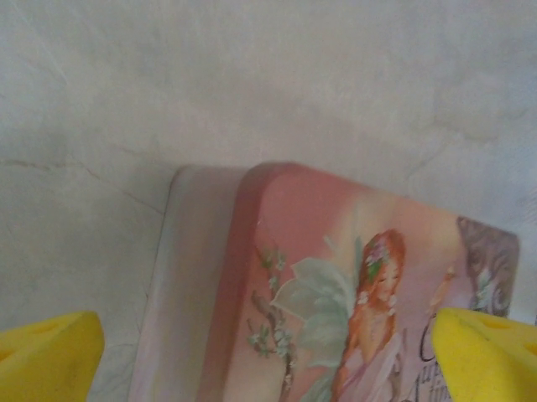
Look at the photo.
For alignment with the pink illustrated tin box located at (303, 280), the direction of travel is right.
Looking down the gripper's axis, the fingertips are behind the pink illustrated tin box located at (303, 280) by 0.9 in.
